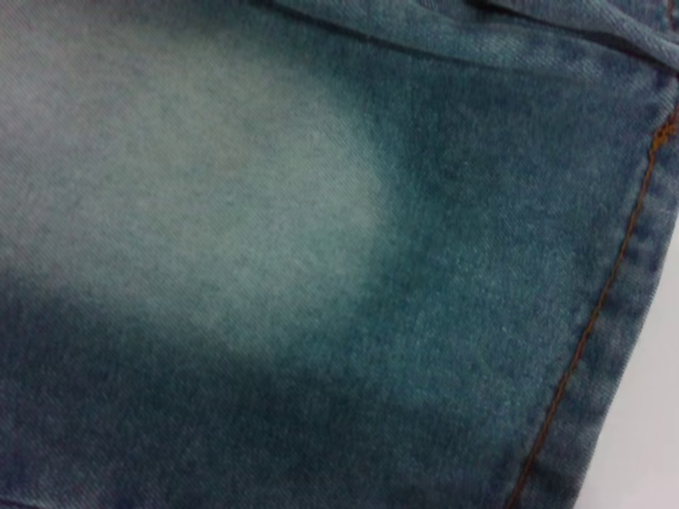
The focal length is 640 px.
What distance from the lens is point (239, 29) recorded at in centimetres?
19.4

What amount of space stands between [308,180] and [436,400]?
2.96 inches

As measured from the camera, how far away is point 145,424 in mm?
177

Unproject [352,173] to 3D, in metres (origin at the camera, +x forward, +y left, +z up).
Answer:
(0.194, -0.002, 0.025)

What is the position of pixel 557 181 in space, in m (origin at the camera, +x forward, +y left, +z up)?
(0.201, -0.065, 0.023)

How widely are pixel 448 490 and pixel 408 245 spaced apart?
0.235ft

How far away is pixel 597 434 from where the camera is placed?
19.2 cm

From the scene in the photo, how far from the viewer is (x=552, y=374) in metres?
0.193

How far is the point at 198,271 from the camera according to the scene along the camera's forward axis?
0.605ft

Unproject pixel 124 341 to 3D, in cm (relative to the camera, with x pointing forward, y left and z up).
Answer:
(18.0, 6.2, -2.4)

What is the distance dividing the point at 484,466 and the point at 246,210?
10.2cm

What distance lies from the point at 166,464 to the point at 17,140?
0.099 meters

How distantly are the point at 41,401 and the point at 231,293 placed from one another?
58 millimetres

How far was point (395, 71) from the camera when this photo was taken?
0.200m

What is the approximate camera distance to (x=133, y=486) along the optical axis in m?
0.174

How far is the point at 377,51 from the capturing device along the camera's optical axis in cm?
20.0

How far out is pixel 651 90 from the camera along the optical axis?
0.649ft

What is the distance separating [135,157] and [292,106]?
0.048 meters
